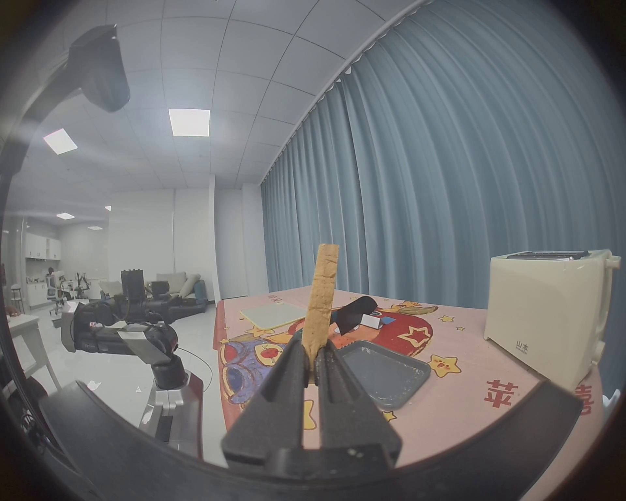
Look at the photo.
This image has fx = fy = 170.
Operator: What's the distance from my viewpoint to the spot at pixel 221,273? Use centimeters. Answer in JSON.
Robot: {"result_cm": 361.4}
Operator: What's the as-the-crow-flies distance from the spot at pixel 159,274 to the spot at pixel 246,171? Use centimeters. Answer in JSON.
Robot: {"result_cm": 297.2}
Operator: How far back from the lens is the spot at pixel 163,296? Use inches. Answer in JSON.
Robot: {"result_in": 12.0}
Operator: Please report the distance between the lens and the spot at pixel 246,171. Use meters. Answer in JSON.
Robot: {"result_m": 3.354}
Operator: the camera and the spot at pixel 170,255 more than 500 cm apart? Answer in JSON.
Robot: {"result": false}
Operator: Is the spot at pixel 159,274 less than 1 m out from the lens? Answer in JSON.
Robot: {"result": false}
